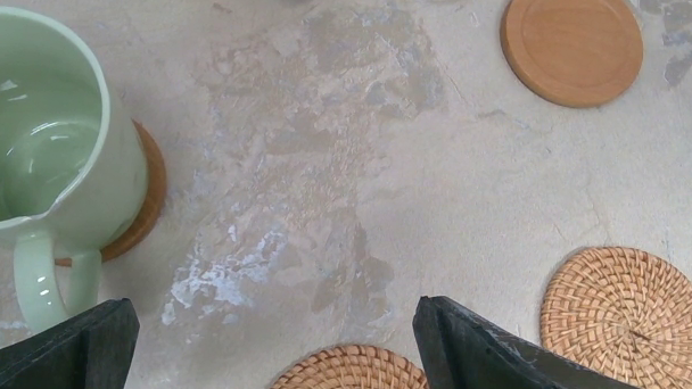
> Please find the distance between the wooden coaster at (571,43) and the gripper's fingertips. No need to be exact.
271mm
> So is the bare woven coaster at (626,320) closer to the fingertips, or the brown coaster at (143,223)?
the brown coaster
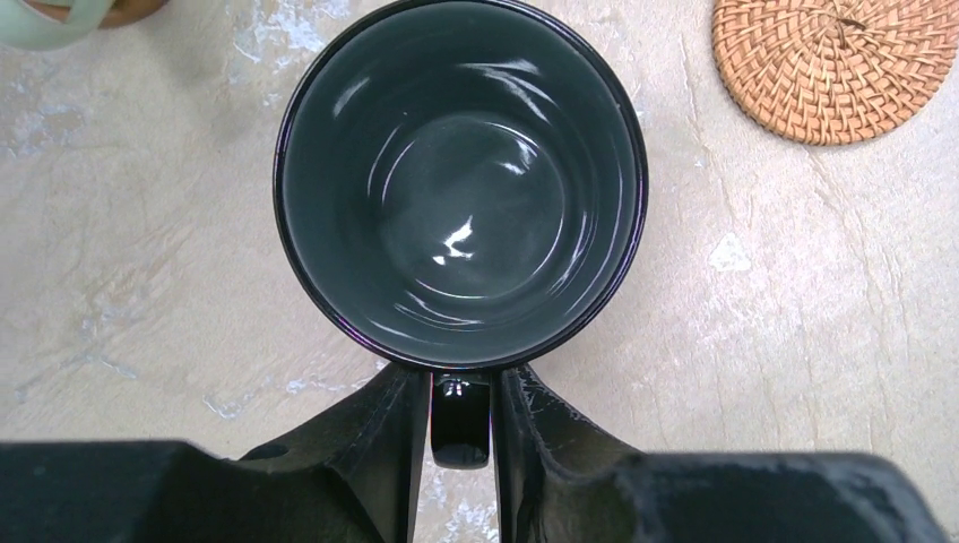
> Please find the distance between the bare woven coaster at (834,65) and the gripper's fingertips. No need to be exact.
194mm
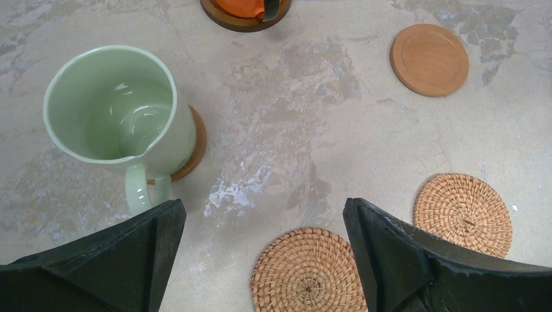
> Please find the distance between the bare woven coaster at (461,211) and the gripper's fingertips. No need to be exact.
229mm
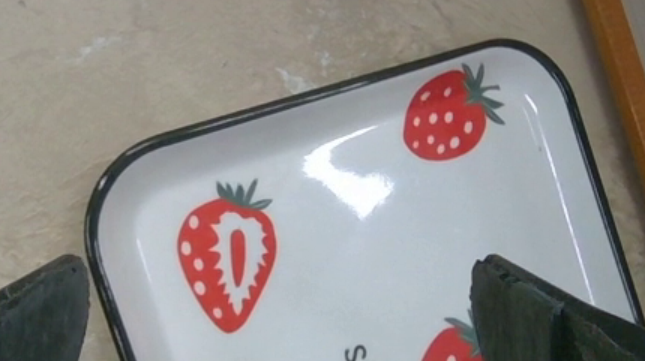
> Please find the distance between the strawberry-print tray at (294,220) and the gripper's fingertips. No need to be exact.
161mm
